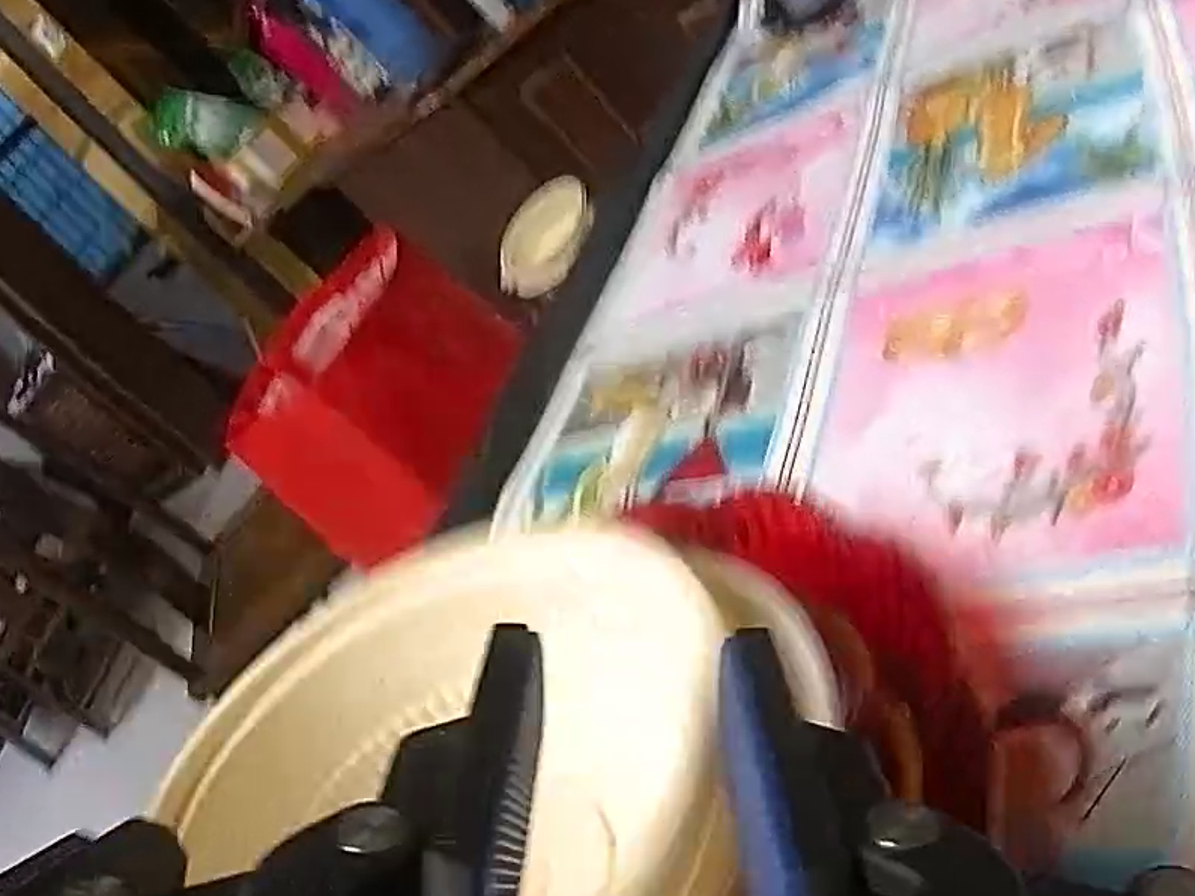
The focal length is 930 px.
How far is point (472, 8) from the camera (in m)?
1.563
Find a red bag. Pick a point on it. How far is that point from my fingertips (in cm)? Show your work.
Where the fingertips would meet: at (624, 667), depth ≈ 12.9 cm
Red bag: at (363, 406), depth ≈ 64.7 cm
Ahead = object depth − fingertip depth = 64.7 − 12.9 = 51.8 cm
Right of the fingertips ≈ -18.3 cm
Down from the fingertips ≈ -4.0 cm
Total distance = √(ahead² + right² + down²) = √(51.8² + (-18.3)² + (-4.0)²) = 55.1 cm
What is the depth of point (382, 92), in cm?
179.3
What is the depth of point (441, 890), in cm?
8.0
